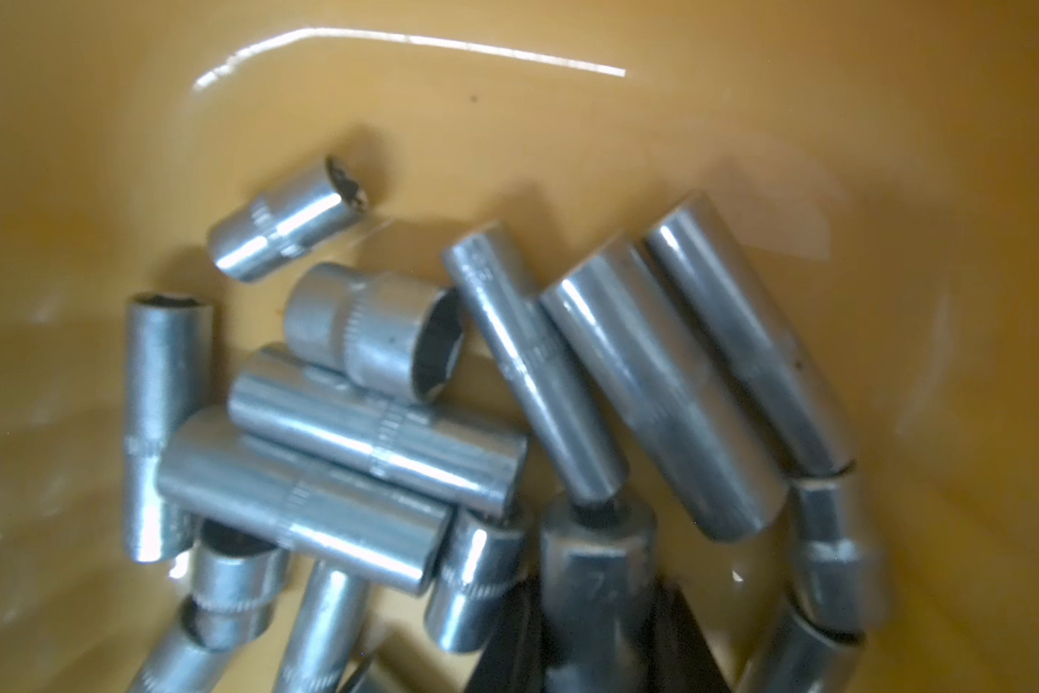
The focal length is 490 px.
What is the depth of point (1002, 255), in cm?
7.0
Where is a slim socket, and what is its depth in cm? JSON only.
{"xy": [456, 458], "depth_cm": 7.9}
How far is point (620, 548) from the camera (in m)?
0.076
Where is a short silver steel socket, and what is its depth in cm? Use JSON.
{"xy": [302, 212], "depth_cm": 7.6}
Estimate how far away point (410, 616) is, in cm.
9.9
